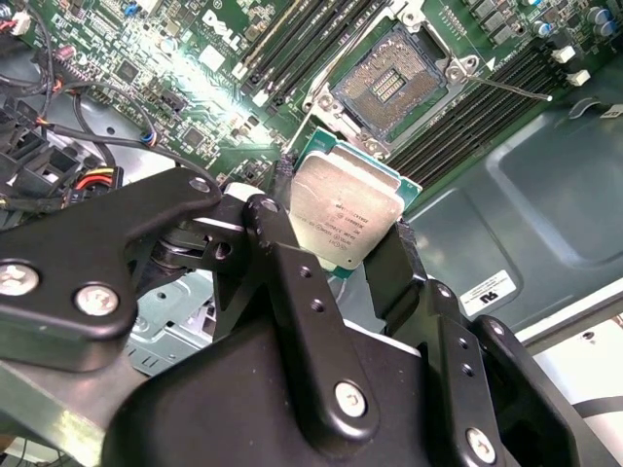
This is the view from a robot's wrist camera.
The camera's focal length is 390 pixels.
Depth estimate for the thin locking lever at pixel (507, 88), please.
The thin locking lever at pixel (507, 88) sits about 25.1 cm away.
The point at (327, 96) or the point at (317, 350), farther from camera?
The more distant is the point at (327, 96).
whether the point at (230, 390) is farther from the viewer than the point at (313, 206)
Nope.
